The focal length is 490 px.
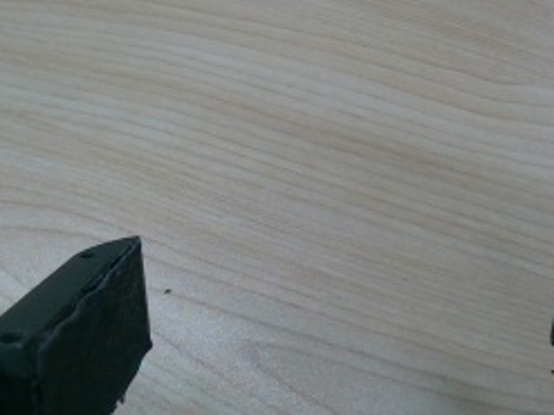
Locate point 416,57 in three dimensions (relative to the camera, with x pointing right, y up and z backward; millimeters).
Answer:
(54, 58, -187)

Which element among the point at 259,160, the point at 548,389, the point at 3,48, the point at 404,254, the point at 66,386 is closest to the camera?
the point at 66,386

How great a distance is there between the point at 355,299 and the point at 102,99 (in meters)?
0.116

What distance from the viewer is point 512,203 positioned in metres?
0.148

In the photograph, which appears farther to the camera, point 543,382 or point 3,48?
point 3,48

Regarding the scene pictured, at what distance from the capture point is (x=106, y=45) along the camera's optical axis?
0.646 ft

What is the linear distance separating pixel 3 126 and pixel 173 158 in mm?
62

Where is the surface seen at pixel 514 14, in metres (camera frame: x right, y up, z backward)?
(0.100, 0.081, -0.201)

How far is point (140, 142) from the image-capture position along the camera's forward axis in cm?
16.8

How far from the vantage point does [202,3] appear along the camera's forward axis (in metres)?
0.211

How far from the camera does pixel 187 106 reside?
0.579 feet

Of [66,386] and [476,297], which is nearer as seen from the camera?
[66,386]

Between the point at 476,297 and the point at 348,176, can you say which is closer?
the point at 476,297

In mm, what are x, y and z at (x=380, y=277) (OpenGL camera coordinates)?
(29, -20, -136)

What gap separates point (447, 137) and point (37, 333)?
0.140m

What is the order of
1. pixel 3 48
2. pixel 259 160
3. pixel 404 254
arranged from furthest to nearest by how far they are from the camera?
pixel 3 48, pixel 259 160, pixel 404 254

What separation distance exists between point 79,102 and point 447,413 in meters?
0.156

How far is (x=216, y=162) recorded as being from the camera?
0.531 feet

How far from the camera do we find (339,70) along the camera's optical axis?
0.605 feet

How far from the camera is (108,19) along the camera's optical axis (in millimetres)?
207

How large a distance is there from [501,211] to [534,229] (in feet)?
0.036

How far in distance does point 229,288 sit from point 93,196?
5.5 cm

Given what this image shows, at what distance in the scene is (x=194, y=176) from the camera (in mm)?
159
